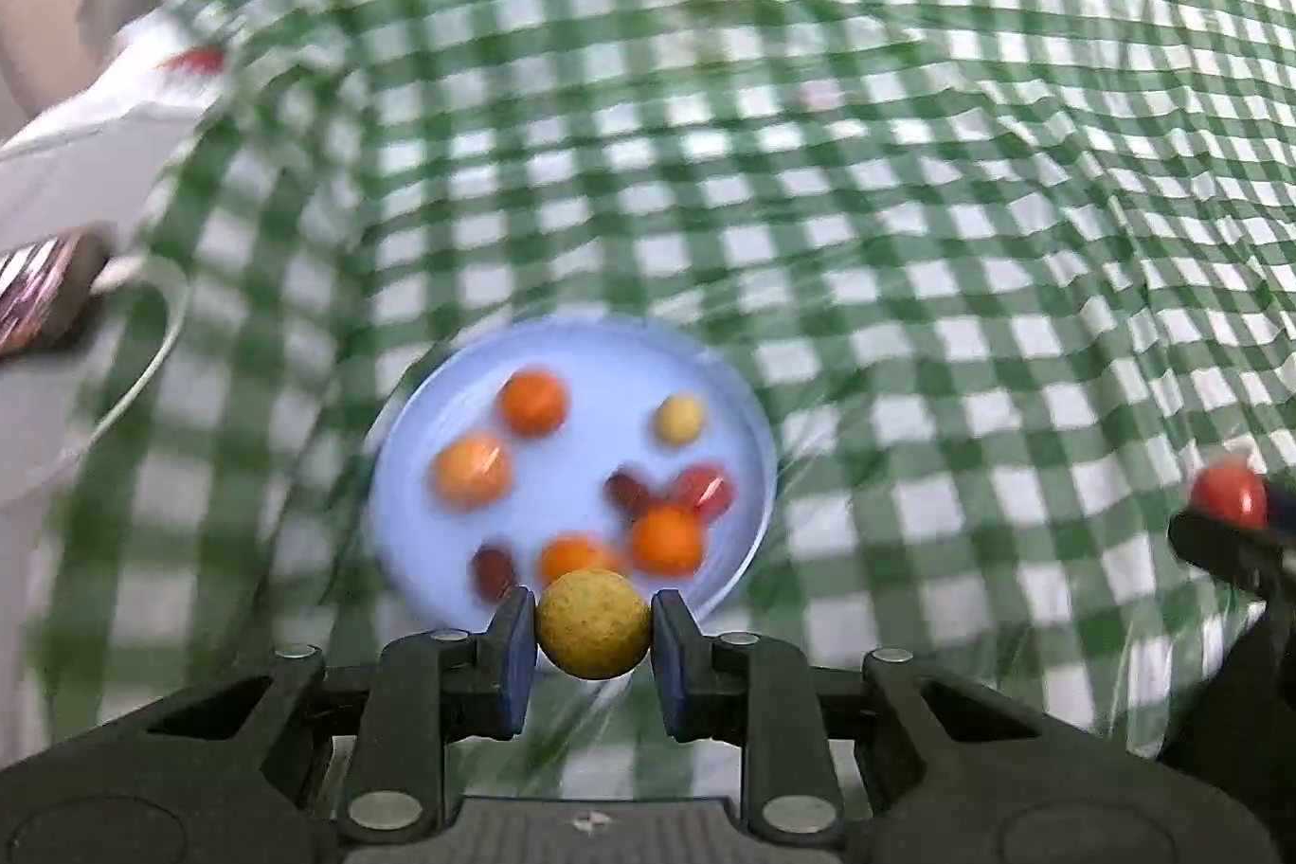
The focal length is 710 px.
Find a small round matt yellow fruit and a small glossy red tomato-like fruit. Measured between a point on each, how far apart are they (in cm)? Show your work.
Small round matt yellow fruit: pixel (594, 616), depth ≈ 13.1 cm
Small glossy red tomato-like fruit: pixel (699, 488), depth ≈ 33.7 cm
Gap in the image plane ≈ 5.1 cm
Depth gap = 33.7 - 13.1 = 20.6 cm
Distance = √(gap in the image plane² + depth gap²) = √(5.1² + 20.6²) = 21.2 cm
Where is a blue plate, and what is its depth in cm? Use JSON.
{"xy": [615, 364], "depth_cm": 40.2}
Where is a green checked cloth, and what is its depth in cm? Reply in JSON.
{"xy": [978, 120], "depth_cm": 51.6}
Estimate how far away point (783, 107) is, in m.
0.55
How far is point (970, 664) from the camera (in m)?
0.29
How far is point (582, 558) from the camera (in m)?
0.32
